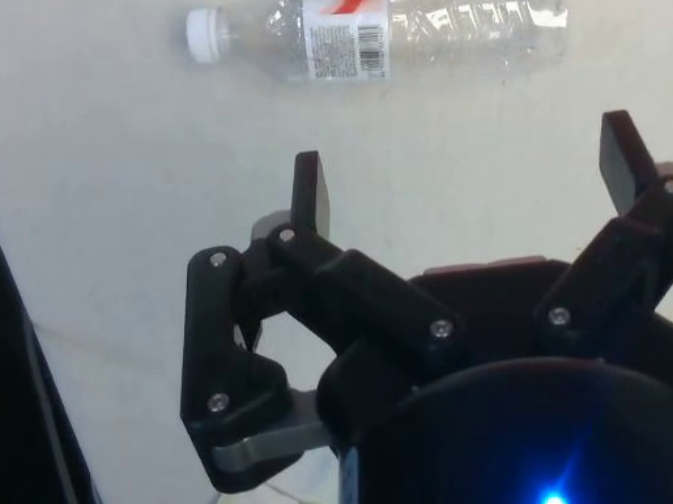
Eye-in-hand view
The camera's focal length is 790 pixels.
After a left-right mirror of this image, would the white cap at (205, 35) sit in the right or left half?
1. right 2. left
1.
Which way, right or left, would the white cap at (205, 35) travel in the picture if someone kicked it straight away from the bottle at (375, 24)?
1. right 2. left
2.
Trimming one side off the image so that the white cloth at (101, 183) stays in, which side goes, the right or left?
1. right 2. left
1.
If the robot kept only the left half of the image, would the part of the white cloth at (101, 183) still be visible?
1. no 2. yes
2.
